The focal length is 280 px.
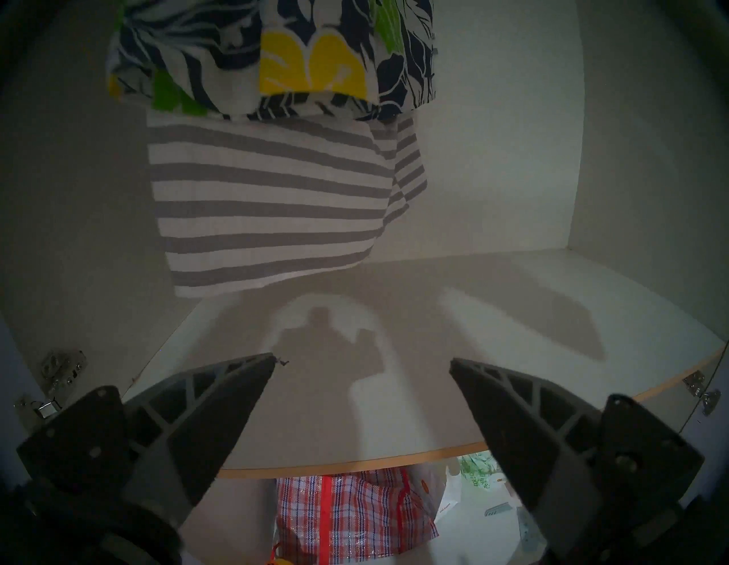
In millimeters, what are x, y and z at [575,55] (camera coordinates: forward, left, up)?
(541, -547, 579)

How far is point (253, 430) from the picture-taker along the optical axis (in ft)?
0.901

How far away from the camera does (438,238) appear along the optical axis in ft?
2.333

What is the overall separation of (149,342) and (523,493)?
49.3 cm

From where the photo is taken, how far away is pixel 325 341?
16.44 inches

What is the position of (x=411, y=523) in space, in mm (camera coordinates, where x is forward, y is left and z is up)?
(661, -132, -661)

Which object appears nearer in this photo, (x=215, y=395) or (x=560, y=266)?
(x=215, y=395)

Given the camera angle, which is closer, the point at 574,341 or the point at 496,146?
the point at 574,341

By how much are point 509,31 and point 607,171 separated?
0.409m

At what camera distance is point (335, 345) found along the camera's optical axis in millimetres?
406

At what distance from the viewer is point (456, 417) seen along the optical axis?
0.279m

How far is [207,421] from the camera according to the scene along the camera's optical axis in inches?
2.73

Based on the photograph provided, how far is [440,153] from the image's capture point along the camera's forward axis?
24.62 inches

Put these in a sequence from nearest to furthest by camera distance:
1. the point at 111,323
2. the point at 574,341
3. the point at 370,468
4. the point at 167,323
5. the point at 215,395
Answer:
the point at 215,395 < the point at 370,468 < the point at 111,323 < the point at 574,341 < the point at 167,323

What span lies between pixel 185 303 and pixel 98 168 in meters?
0.286

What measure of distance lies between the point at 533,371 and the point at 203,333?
0.503m

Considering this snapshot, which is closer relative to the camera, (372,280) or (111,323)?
(111,323)

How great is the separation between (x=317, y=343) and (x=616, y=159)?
30.78 inches

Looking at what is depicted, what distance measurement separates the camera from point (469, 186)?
2.179ft

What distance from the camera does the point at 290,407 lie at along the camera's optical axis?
0.996ft

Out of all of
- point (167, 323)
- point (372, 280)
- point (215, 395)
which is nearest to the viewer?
point (215, 395)

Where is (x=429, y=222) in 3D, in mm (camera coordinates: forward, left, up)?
(692, -169, 147)

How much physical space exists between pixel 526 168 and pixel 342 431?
2.398 feet
